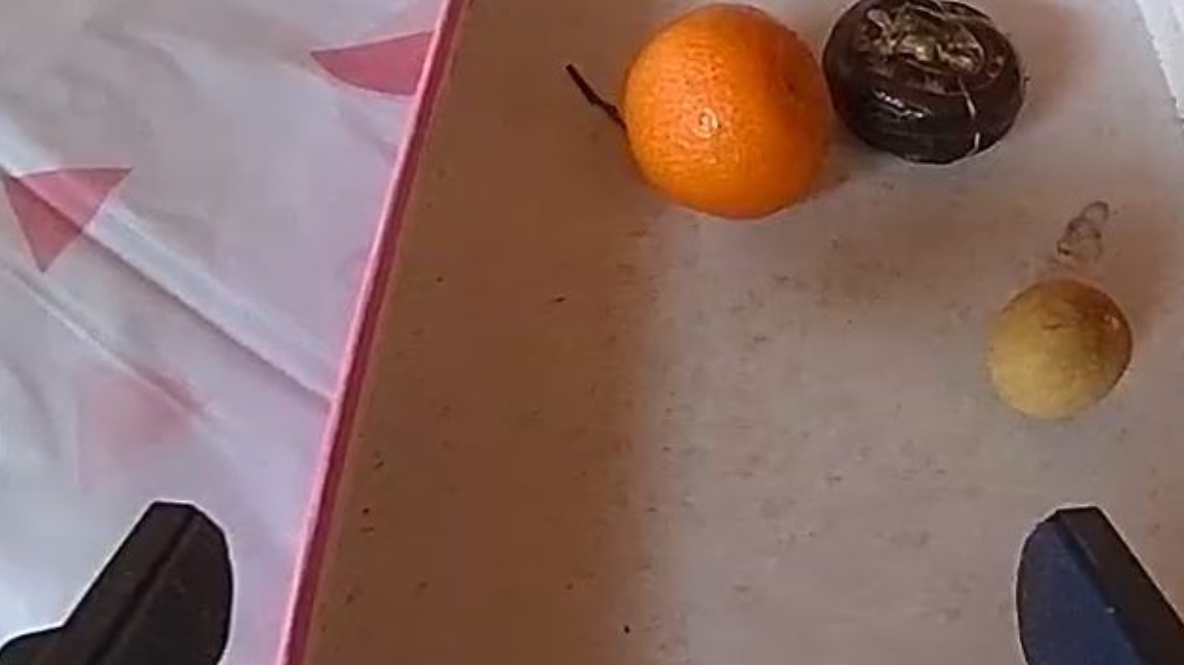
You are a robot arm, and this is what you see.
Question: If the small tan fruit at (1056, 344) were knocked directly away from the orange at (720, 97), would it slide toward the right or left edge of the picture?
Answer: Right.

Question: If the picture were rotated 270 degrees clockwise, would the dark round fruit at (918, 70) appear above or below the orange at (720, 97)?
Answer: Above.

